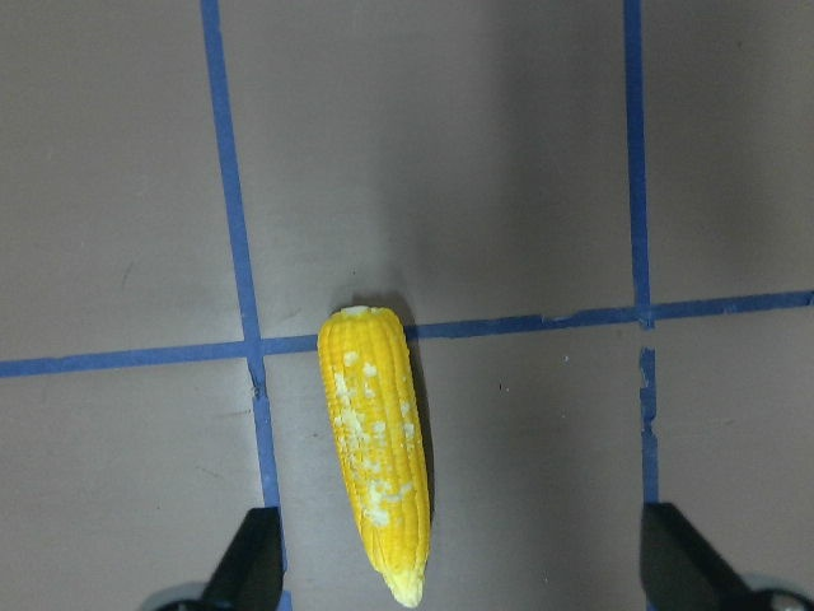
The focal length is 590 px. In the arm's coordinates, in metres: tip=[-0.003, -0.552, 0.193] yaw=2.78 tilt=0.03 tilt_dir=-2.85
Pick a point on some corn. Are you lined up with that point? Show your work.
Corn: pixel (363, 344)
Where the gripper would land: (425, 369)
Gap right in the image ≈ -0.034 m
Gap up in the image ≈ 0.023 m
Image right, in the arm's axes = (cos(yaw), sin(yaw)) = (cos(2.78), sin(2.78)) = (-0.935, 0.354)
Image up, in the arm's axes = (-sin(yaw), cos(yaw)) = (-0.354, -0.935)
Move = gap right × image right + gap up × image up = -0.034 × (-0.935, 0.354) + 0.023 × (-0.354, -0.935) = (0.024, -0.034) m
Goal = tip + move = (-0.003, -0.552) + (0.024, -0.034) = (0.021, -0.586) m
Length of the move = √(0.024² + (-0.034)²) = 0.042 m
Lined up (within 0.02 m)? 0.042 ≥ 0.02, so no
